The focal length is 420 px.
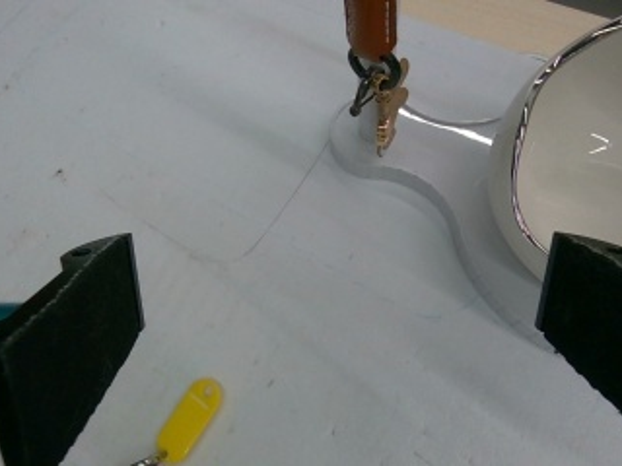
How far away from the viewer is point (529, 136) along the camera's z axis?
0.714 ft

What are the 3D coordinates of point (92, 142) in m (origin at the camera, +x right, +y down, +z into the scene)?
(-0.168, -0.069, 0.316)

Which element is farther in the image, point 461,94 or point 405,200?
point 461,94

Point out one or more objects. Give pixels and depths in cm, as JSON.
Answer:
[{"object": "white bowl", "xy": [621, 185], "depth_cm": 23.9}, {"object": "yellow tag", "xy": [185, 420], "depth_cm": 23.3}, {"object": "brass key", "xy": [385, 105], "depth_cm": 21.9}, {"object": "brown leather fob", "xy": [370, 20], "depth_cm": 16.9}]

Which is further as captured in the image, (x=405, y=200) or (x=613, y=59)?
(x=405, y=200)

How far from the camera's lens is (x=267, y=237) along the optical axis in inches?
10.69

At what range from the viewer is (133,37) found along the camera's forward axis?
0.35 metres

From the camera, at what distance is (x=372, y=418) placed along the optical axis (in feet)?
0.74

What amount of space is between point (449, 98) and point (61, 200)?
0.29 m

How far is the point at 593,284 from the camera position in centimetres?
8.3

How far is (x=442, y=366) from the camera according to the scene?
0.765 ft

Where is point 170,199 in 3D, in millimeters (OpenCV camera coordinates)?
(-98, -24, 290)

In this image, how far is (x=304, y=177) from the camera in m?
0.28

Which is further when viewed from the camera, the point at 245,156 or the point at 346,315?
the point at 245,156

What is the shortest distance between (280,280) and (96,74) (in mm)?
242

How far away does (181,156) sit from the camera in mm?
302

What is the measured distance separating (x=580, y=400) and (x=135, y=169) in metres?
0.31
